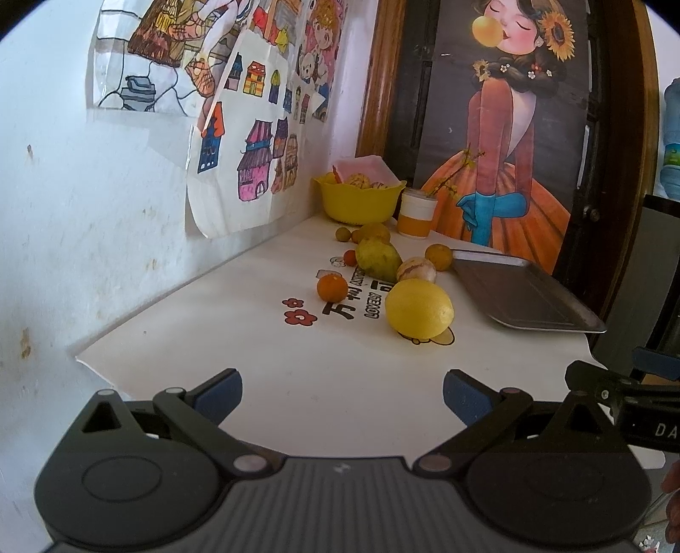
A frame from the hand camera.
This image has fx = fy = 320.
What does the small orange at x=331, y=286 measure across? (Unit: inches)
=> The small orange at x=331, y=286: about 1.3 inches.
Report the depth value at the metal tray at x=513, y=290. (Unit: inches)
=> I'd estimate 18.0 inches.
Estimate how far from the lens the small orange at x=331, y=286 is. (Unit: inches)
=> About 13.2 inches.
